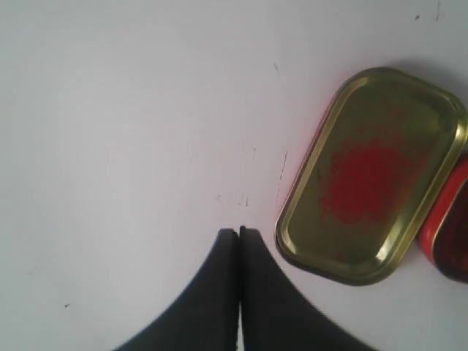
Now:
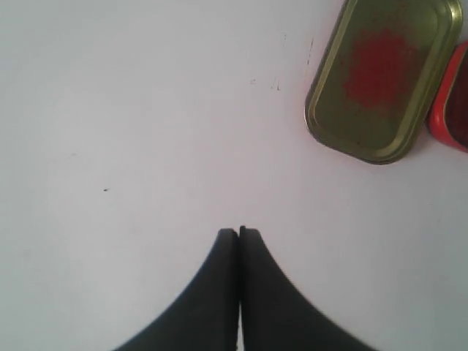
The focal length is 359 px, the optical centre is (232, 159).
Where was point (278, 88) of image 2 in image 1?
[247, 203]
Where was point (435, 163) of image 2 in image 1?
[422, 274]
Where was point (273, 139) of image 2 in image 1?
hidden
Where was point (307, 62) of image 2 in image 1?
[280, 174]
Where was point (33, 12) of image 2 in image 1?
out of view
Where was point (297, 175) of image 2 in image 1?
hidden
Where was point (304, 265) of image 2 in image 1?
out of view
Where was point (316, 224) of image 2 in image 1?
hidden
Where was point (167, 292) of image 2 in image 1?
out of view
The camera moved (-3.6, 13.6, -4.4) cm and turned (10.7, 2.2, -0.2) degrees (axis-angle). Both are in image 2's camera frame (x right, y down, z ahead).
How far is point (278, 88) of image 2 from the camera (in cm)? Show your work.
In image 1: (247, 203)
Lens distortion: small
Without the rotation = (247, 203) rotated by (-10.7, -2.2, 0.2) degrees = (233, 273)
Disparity in y = 273 - 88 = 185 px
Pixels from centre = 273 - 159 = 114 px
Depth = (focal length * move down - pixels from centre * move ahead) / disparity = (359 * 13.6 - 114 * (-4.4)) / 185 = (4882.4 - (-501.6)) / 185 = 5384 / 185 = 29.1 cm
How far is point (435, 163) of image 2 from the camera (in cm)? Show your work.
In image 1: (422, 274)
Lens distortion: small
Without the rotation = (422, 274) rotated by (-10.7, -2.2, 0.2) degrees = (419, 351)
Disparity in y = 351 - 163 = 188 px
Pixels from centre = 351 - 159 = 192 px
Depth = (focal length * move down - pixels from centre * move ahead) / disparity = (359 * 13.6 - 192 * (-4.4)) / 188 = (4882.4 - (-844.8)) / 188 = 5727.2 / 188 = 30.5 cm
